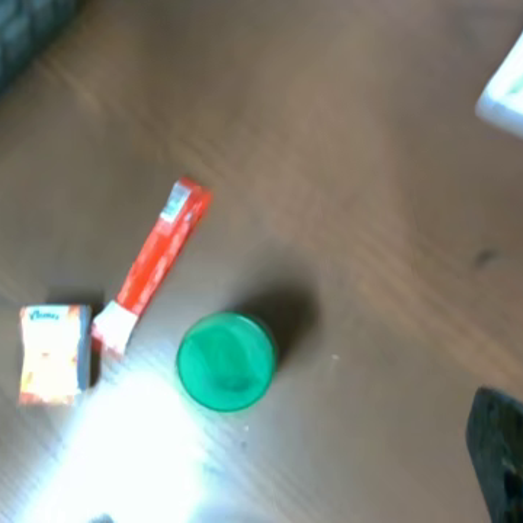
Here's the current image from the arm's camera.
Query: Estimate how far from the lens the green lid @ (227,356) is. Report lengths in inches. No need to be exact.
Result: 12 inches
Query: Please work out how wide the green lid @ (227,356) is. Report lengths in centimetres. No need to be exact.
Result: 6 centimetres
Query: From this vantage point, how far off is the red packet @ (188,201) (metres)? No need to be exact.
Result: 0.41 metres
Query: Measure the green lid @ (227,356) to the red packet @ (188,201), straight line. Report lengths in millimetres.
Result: 152 millimetres
